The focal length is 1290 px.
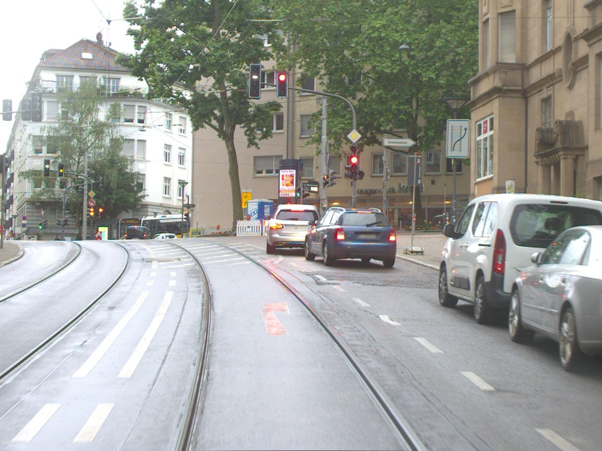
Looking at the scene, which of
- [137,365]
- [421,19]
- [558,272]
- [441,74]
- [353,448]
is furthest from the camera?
[421,19]

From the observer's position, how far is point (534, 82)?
4315 cm

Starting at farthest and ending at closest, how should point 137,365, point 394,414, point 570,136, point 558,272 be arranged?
point 570,136 > point 558,272 > point 137,365 > point 394,414

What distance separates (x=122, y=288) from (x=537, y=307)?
30.6 ft

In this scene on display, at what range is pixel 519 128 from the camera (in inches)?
1698

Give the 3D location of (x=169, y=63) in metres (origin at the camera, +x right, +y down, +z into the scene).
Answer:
(-7.79, -9.54, 76.42)

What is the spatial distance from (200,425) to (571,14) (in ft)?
109

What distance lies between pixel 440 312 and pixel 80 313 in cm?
508

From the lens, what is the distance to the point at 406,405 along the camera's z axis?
9.68 m

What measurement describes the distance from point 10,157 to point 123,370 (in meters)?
30.2

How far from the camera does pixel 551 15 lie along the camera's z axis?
41945 mm

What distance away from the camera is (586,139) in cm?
3708

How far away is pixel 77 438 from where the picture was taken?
325 inches

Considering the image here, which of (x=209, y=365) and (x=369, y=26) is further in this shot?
(x=369, y=26)

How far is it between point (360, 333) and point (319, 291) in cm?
653

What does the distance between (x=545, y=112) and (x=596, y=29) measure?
5.75 m

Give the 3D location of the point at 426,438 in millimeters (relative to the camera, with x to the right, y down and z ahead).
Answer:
(807, 1366, 8319)

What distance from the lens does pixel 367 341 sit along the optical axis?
1399cm

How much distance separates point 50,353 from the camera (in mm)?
12558

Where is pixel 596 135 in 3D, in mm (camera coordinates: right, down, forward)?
(8497, -2561, 37060)

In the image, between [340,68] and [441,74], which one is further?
[340,68]

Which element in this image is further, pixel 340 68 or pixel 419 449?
pixel 340 68

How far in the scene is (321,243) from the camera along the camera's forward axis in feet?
113
